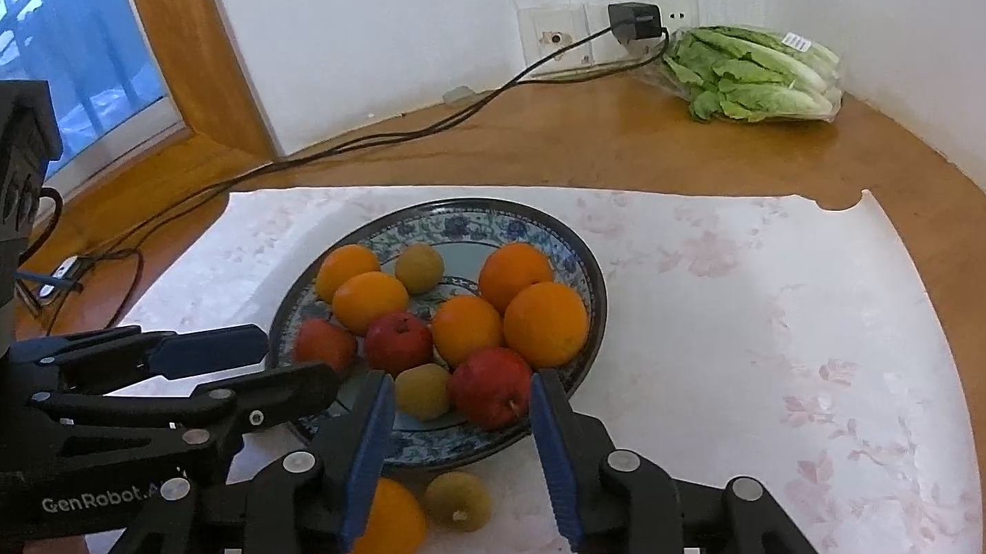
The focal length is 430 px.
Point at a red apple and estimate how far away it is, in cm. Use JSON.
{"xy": [490, 385], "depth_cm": 15.1}
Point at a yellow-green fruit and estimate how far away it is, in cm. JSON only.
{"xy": [457, 501], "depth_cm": 13.3}
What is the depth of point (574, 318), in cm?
16.3
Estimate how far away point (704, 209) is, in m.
0.239
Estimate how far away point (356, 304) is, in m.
0.199
